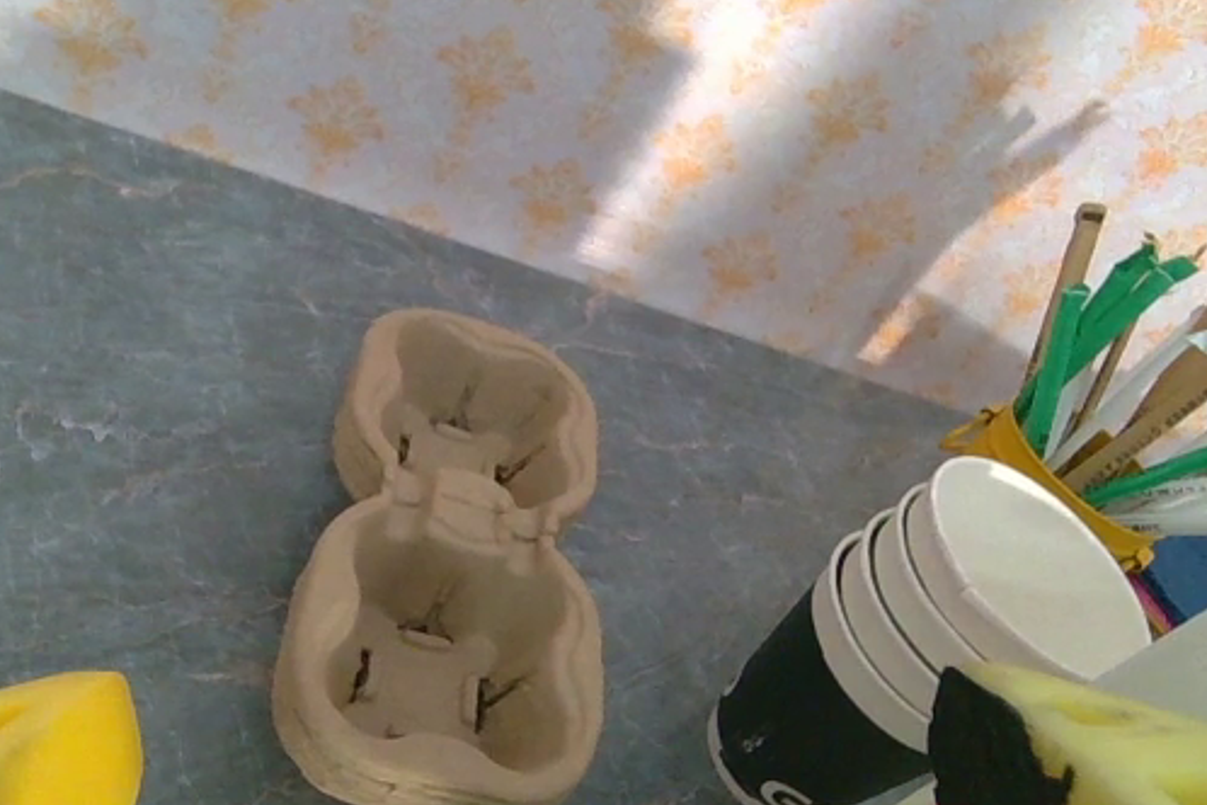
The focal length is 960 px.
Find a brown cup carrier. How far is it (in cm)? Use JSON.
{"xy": [439, 670], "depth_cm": 34.8}
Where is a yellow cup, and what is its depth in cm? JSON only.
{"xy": [994, 435], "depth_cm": 49.6}
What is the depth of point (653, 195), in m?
0.617
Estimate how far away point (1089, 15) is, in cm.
54.9
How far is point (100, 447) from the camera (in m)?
0.389
